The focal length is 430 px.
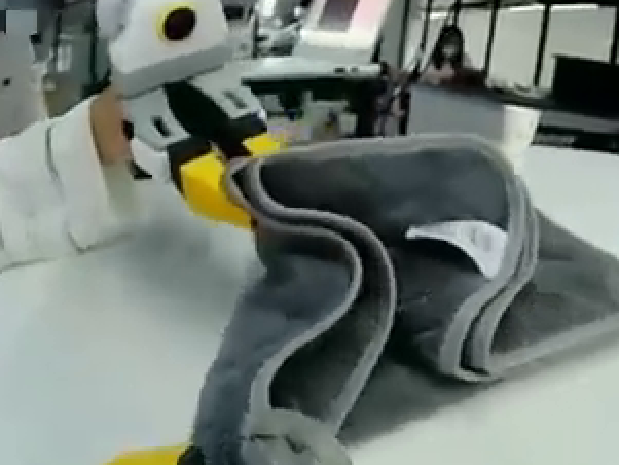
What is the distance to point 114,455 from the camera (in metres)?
0.157

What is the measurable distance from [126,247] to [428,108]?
274.6cm

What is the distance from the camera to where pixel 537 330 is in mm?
195

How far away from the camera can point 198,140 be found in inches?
9.37

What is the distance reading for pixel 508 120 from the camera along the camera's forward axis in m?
0.729

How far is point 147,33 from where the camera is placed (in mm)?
240

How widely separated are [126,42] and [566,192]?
21.36 inches

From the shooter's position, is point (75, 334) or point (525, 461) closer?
point (525, 461)

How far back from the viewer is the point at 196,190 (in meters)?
0.222

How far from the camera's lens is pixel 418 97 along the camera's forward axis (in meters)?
2.896

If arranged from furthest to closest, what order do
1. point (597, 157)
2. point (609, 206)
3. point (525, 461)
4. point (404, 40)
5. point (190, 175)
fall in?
point (404, 40) > point (597, 157) > point (609, 206) > point (190, 175) > point (525, 461)

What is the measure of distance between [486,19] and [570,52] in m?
1.505

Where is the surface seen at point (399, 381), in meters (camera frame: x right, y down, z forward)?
(0.041, 0.071, 0.196)

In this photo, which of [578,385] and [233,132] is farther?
[233,132]

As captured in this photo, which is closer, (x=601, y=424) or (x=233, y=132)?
(x=601, y=424)

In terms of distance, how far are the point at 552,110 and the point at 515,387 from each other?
2497 millimetres

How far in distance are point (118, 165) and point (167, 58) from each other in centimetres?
13.3

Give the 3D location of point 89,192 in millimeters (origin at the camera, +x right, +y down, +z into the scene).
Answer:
(-192, -36, 340)

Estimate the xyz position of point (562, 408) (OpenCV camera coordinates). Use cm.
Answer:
(11.4, 8.3, 16.6)

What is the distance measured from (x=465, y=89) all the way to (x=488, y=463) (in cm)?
283.1

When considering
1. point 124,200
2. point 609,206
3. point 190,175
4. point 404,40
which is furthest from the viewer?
point 404,40

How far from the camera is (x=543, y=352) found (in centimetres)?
18.9

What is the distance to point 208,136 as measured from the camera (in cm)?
28.0
